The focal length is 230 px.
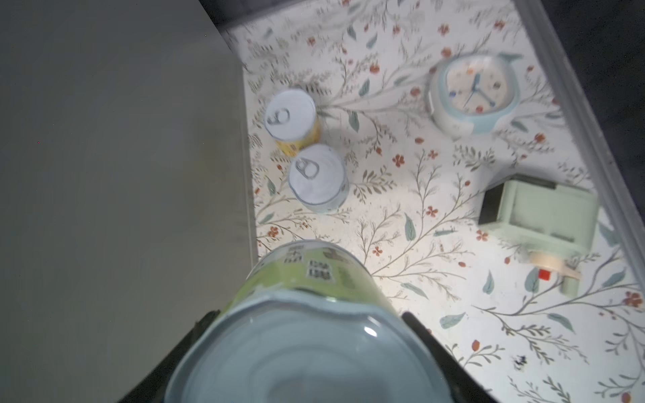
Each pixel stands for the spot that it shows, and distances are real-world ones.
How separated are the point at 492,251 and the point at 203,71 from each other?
1.394 feet

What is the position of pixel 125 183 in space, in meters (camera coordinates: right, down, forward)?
(-0.140, -0.012, 0.153)

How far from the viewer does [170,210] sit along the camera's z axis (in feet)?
0.627

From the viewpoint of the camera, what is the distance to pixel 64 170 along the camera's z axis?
0.388 ft

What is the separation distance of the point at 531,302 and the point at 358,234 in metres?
0.206

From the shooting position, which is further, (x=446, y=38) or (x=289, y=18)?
(x=289, y=18)

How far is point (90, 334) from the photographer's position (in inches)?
4.75

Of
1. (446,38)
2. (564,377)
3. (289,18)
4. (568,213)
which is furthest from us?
(289,18)

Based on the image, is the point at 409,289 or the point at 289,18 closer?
the point at 409,289

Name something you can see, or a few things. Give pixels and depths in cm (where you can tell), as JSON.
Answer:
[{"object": "pale blue clock", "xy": [473, 94], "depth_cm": 30.4}, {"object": "yellow can", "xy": [291, 118], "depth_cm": 30.7}, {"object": "green tape dispenser", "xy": [538, 215], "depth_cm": 24.1}, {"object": "green-labelled can", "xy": [314, 275]}, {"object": "pale can", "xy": [318, 178], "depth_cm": 28.4}]

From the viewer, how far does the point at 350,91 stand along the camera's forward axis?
14.43 inches

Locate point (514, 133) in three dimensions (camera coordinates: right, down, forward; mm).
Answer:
(255, -85, 313)

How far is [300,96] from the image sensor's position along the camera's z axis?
0.309 metres

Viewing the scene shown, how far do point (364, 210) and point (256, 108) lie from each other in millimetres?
252

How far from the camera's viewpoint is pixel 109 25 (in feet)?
0.526

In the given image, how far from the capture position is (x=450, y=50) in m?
0.351

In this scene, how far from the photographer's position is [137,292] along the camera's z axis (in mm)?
151

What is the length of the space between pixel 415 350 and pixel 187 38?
0.355m
